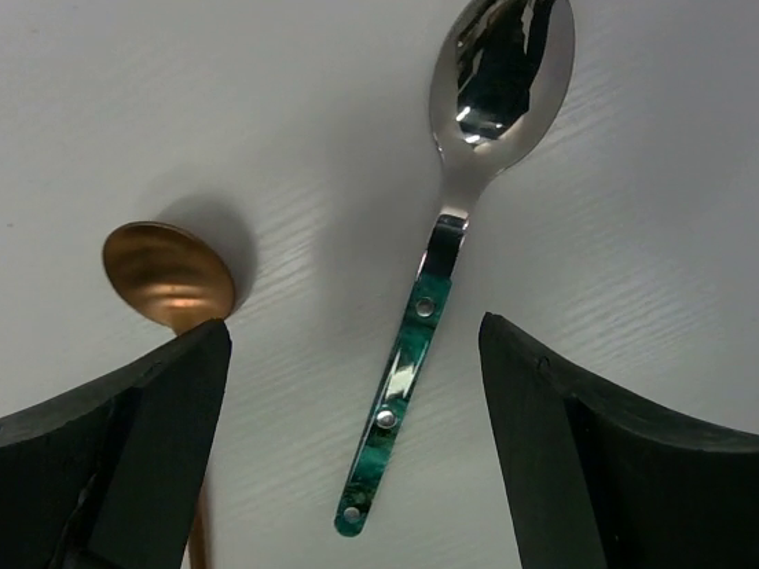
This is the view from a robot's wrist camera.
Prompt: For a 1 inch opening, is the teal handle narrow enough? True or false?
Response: True

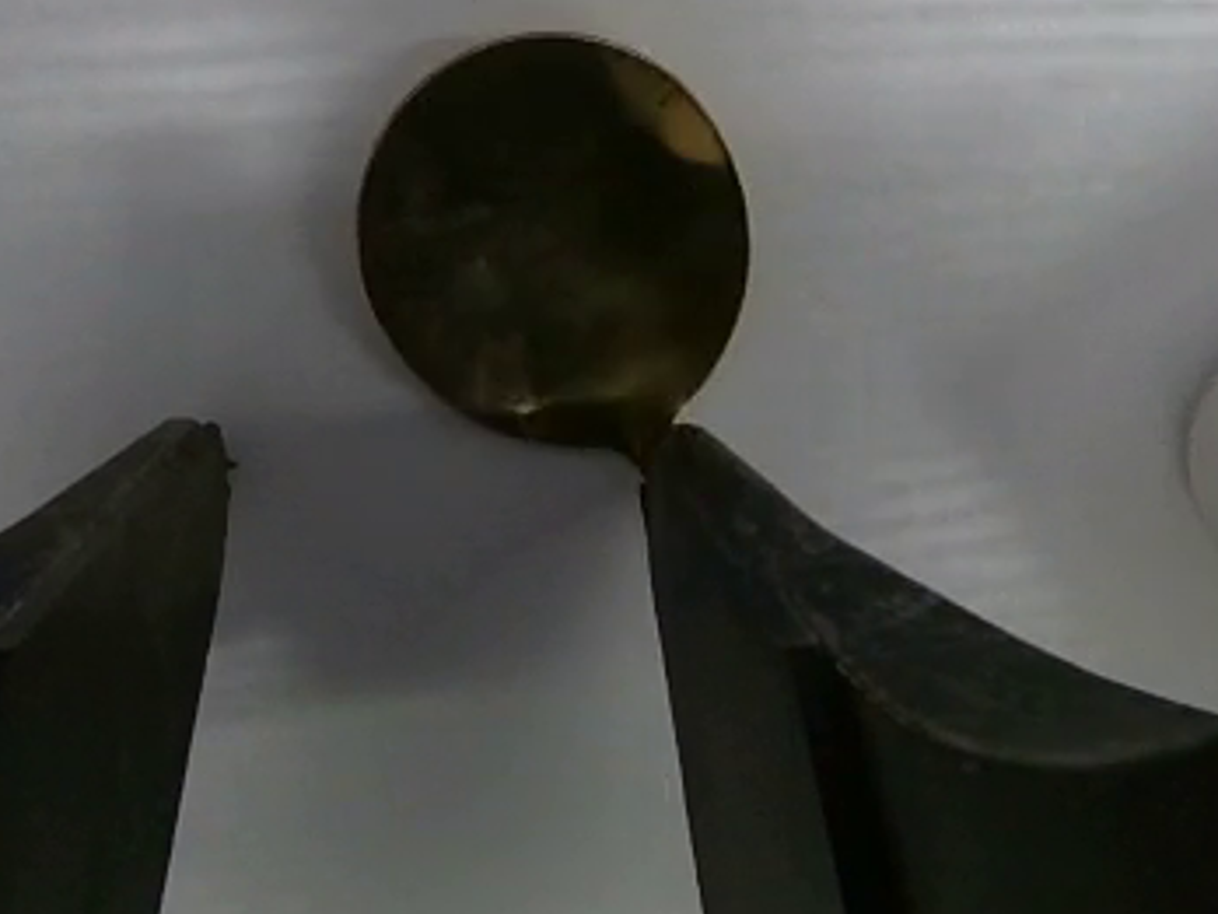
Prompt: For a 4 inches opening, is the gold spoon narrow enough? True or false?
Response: True

